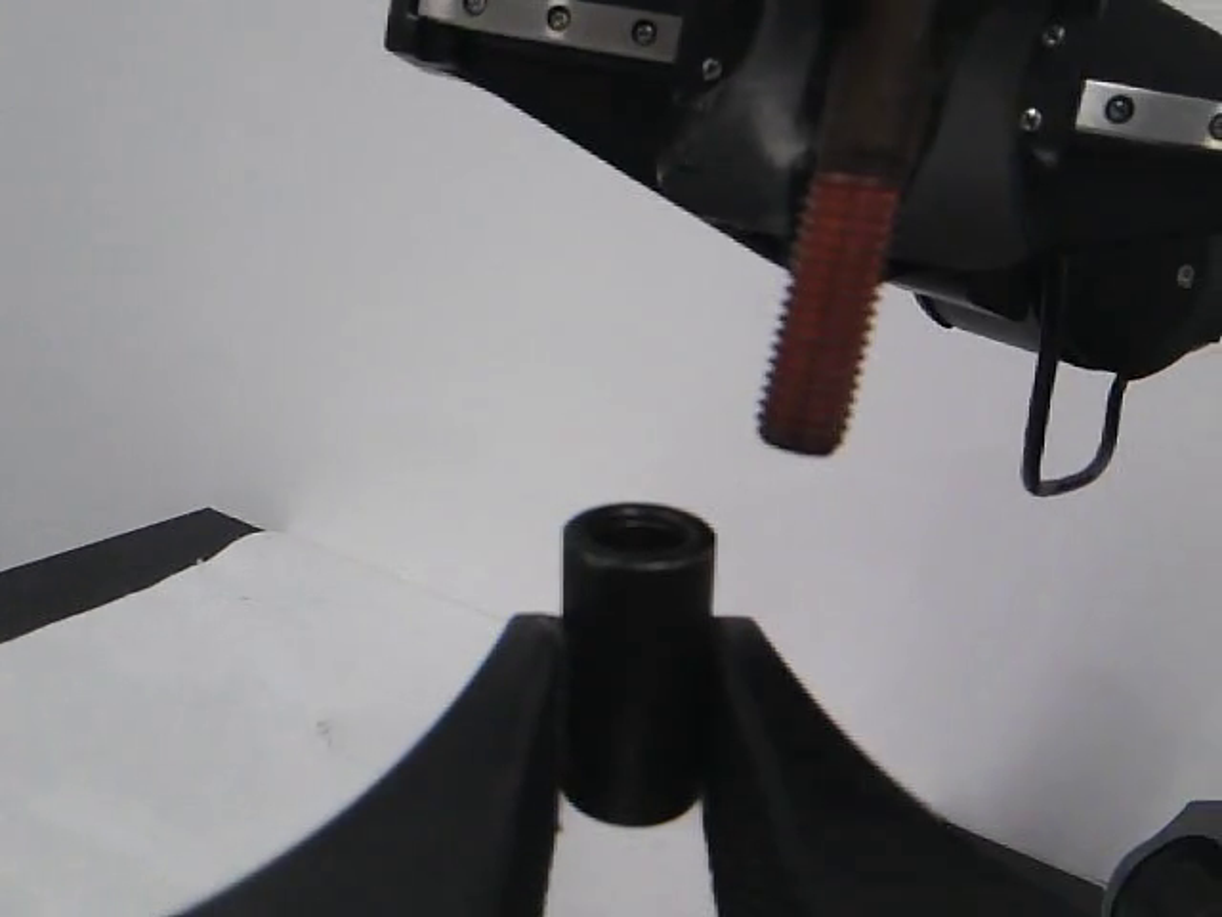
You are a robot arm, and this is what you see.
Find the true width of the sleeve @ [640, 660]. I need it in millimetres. 17mm
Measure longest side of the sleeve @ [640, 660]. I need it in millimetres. 36mm
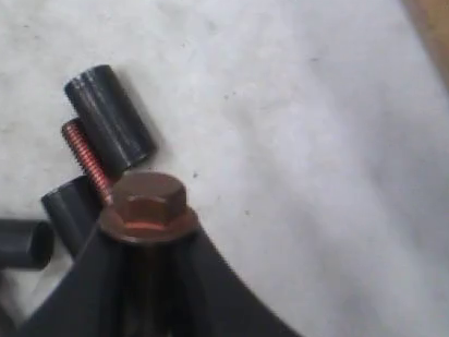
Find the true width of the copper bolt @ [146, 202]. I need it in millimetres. 18mm
